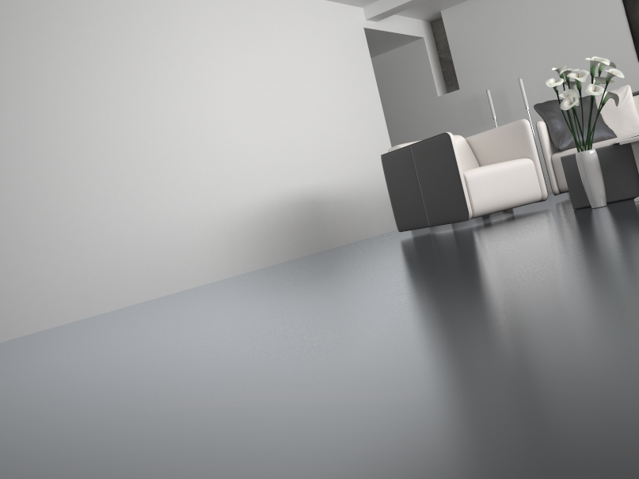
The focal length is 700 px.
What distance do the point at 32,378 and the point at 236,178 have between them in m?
3.66

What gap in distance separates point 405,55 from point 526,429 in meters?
8.57

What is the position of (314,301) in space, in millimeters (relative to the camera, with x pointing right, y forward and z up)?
(-15, 2372, -204)

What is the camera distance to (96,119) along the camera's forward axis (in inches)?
184

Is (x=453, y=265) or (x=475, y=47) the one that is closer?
(x=453, y=265)

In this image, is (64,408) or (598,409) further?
(64,408)

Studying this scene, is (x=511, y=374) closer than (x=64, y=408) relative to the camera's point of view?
Yes

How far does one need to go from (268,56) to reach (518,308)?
5198 mm

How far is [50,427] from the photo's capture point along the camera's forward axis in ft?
4.30

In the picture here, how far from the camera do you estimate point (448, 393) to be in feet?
3.01

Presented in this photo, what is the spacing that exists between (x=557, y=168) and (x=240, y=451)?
5.06 metres

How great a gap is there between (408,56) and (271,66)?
3165mm

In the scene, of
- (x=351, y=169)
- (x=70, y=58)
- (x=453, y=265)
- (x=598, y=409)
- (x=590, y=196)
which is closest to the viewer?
(x=598, y=409)

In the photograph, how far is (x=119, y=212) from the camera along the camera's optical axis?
15.5 feet

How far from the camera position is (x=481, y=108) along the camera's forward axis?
8.34 metres

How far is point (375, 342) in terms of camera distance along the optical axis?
139 centimetres

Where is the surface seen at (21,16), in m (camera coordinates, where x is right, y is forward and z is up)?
(-1.89, 4.36, 1.42)

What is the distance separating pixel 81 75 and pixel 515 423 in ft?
14.7

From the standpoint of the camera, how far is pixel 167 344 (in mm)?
2126

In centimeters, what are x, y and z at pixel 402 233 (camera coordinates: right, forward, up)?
(75, 626, 6)

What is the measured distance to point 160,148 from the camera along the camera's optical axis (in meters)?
5.07

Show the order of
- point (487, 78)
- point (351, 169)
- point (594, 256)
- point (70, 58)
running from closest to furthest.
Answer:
point (594, 256)
point (70, 58)
point (351, 169)
point (487, 78)

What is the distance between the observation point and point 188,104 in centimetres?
535
